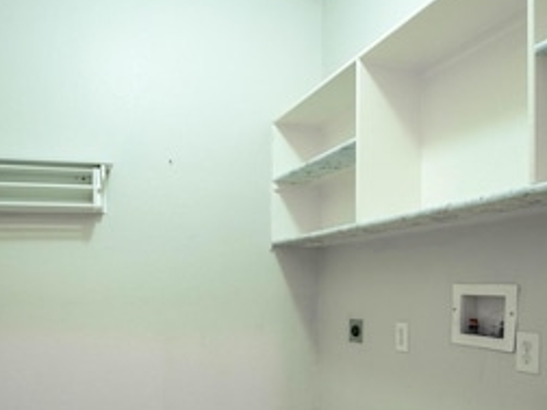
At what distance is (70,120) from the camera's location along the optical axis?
224cm

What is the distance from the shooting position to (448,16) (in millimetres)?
1650

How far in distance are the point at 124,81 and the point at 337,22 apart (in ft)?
3.69

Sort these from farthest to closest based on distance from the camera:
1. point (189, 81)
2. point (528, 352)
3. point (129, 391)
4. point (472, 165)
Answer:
1. point (189, 81)
2. point (129, 391)
3. point (472, 165)
4. point (528, 352)

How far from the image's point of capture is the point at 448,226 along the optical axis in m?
1.76

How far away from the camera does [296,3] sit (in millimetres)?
2819

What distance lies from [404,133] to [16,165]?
1612 millimetres

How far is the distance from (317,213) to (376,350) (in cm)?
81

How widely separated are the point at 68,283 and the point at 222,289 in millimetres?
740

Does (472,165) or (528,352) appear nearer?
(528,352)

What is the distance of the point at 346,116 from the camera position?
2.46 meters

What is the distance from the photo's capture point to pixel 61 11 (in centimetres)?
233

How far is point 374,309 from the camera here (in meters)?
2.09

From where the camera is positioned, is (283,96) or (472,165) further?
(283,96)

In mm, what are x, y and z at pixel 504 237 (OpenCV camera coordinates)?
(705, 127, 1552)

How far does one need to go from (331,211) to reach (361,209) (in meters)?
0.69

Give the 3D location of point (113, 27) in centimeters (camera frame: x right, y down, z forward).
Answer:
(-78, -80, 241)

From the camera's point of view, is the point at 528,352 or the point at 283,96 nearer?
the point at 528,352

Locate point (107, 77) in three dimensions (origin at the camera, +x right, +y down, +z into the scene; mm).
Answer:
(-803, -567, 2341)

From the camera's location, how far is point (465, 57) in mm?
1802

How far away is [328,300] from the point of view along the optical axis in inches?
95.8

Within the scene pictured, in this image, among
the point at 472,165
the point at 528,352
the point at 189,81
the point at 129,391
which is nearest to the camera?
the point at 528,352

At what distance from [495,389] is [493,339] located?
0.16 metres
